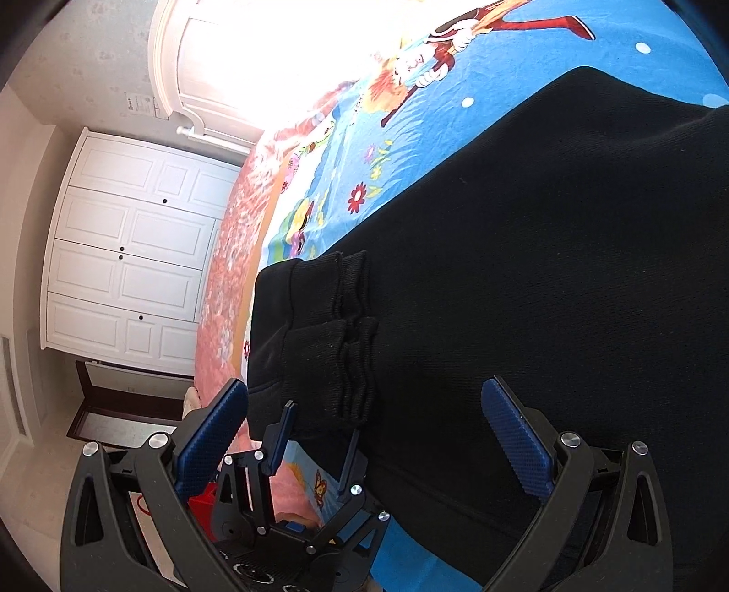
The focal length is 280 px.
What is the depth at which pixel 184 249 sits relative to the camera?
173.5cm

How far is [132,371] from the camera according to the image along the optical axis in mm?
1578

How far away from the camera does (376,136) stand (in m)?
0.289

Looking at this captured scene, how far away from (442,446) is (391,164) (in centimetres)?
24.3

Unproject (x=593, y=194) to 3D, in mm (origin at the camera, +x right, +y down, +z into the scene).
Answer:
(98, -45, 86)

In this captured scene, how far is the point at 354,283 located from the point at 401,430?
10.9 centimetres

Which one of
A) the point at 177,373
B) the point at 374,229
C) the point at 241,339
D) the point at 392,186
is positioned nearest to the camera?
the point at 374,229

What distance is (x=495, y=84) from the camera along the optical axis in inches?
6.27

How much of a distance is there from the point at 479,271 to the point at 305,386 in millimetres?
143

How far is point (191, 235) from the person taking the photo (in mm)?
1753

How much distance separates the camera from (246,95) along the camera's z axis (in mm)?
899

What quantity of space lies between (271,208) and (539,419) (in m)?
0.691

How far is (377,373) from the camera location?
0.606 feet

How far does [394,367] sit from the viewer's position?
17.2cm

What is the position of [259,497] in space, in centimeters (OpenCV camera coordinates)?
(-7.5, 14.2, 15.2)

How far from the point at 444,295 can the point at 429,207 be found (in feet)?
0.195

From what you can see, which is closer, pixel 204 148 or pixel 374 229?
pixel 374 229

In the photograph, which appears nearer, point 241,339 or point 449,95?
point 449,95

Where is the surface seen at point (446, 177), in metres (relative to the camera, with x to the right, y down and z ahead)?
(0.052, -0.075, 0.162)

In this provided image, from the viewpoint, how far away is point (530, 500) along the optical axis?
0.087 meters

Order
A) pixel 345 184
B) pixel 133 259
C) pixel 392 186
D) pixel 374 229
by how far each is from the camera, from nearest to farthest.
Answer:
1. pixel 374 229
2. pixel 392 186
3. pixel 345 184
4. pixel 133 259

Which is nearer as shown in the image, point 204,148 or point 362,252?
point 362,252

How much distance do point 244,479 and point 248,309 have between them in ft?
1.574
